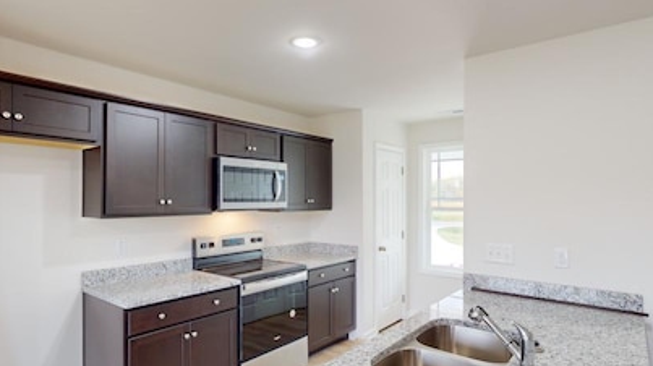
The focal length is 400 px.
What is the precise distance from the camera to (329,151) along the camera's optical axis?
435 centimetres

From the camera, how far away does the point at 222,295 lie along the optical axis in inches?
108

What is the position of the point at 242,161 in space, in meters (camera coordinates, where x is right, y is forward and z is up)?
(-0.70, 3.28, 0.17)

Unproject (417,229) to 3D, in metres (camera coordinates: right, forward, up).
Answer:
(1.08, 4.90, -0.56)

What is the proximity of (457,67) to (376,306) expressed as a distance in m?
2.60

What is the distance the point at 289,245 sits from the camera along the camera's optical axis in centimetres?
420

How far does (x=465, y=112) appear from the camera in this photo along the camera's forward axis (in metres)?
2.68

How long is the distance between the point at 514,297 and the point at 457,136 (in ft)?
8.54

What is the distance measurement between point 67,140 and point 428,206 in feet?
12.5

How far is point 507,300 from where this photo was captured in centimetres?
231

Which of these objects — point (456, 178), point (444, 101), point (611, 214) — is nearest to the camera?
point (611, 214)

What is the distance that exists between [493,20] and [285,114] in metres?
2.54

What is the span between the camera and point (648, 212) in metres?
2.10

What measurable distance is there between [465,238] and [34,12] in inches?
106

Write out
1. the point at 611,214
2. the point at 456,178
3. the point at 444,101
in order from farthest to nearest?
the point at 456,178 > the point at 444,101 > the point at 611,214

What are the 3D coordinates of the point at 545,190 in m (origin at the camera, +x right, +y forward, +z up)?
(1.25, 2.39, -0.05)

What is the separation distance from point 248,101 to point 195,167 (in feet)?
3.65

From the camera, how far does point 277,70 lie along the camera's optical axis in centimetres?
292

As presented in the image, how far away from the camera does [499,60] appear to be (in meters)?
2.56

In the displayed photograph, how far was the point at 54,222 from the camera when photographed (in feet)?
7.97

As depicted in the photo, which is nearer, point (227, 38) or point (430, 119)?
point (227, 38)

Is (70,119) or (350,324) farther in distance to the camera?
(350,324)
